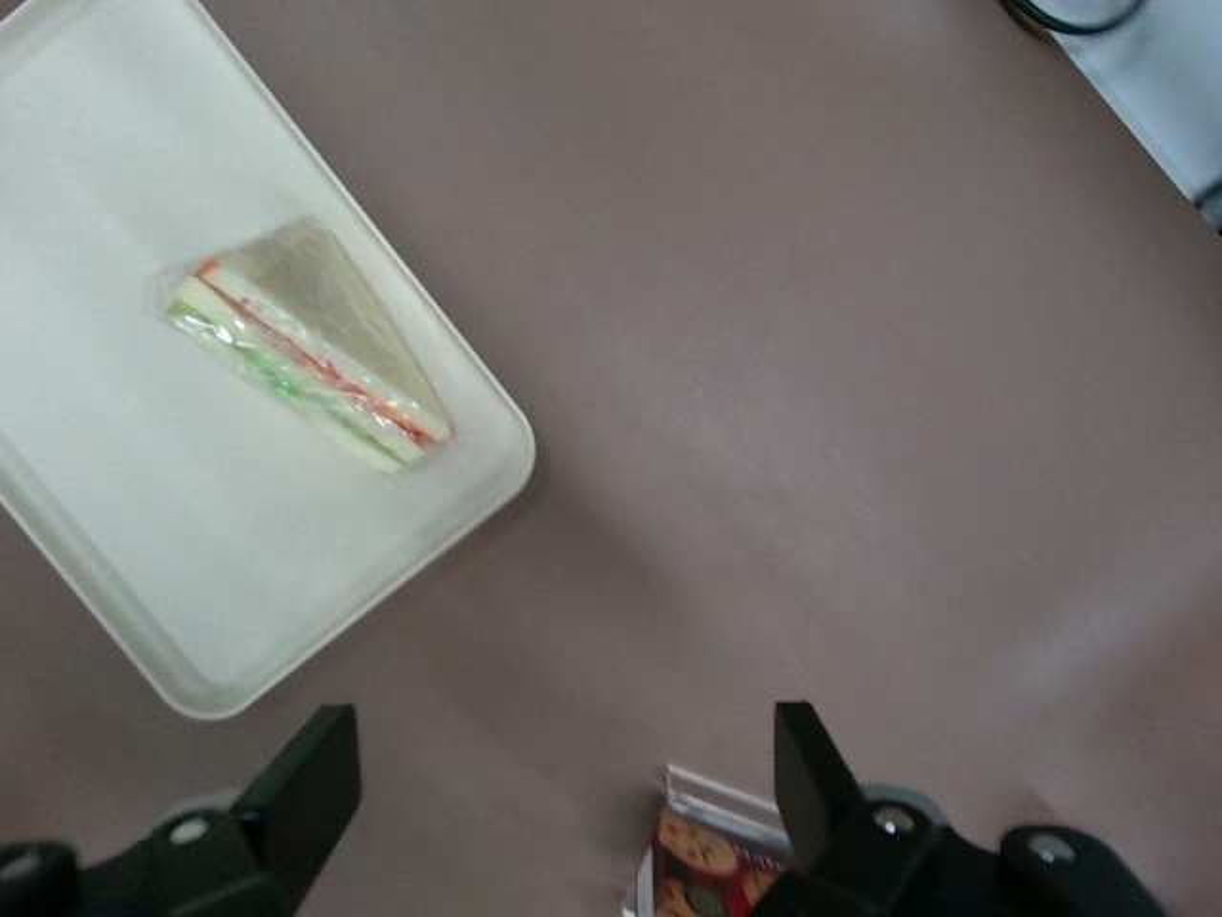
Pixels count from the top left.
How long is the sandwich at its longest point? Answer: Estimated 14.5 centimetres.
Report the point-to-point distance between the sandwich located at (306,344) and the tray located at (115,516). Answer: About 19.7 centimetres, straight-line.
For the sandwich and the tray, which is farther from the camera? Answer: It would be the tray.
